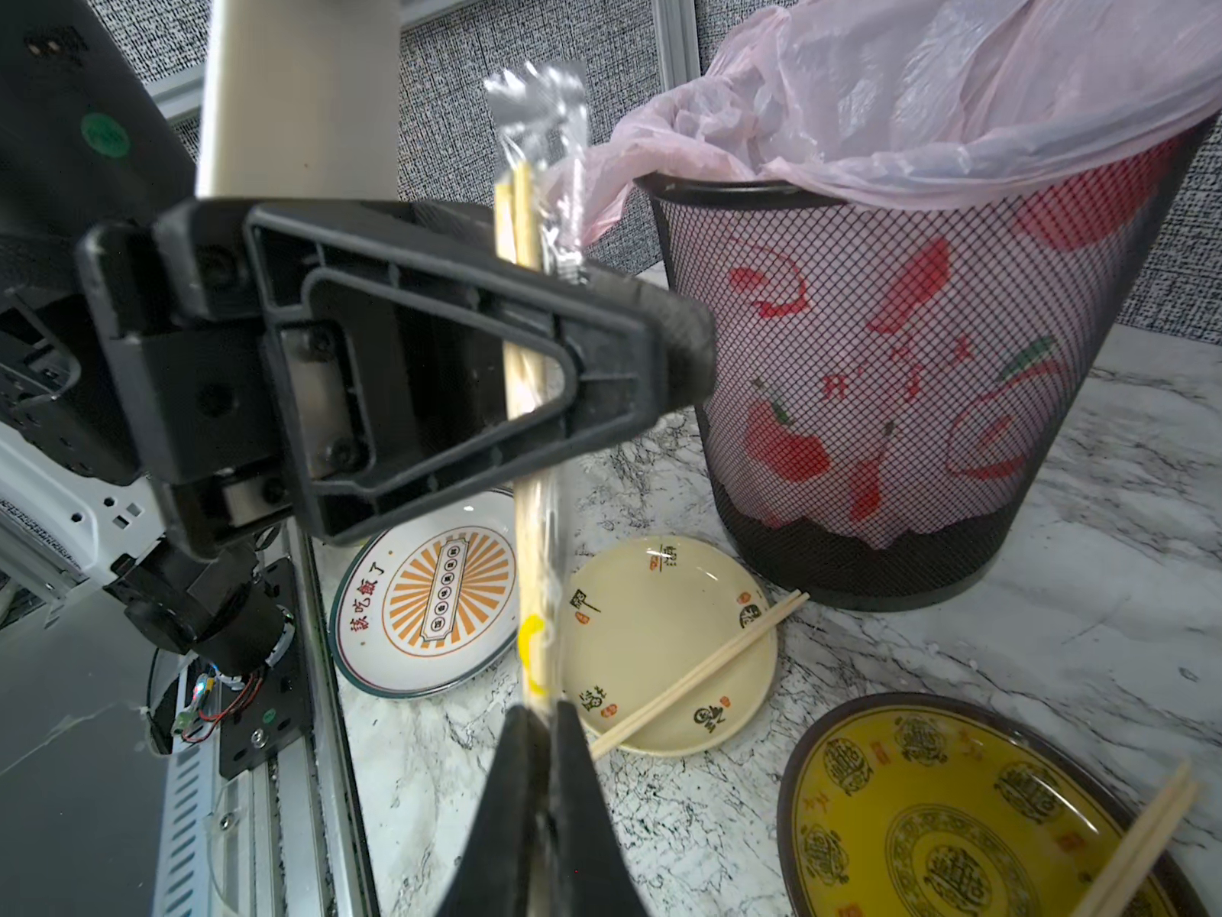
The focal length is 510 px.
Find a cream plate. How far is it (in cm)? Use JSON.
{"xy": [670, 636], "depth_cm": 36.8}
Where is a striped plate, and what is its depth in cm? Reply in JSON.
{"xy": [431, 604], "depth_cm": 45.2}
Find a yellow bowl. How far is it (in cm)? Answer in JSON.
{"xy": [939, 834], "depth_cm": 24.9}
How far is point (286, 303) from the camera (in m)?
0.101
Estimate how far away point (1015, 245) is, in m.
0.187
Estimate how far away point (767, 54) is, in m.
0.304
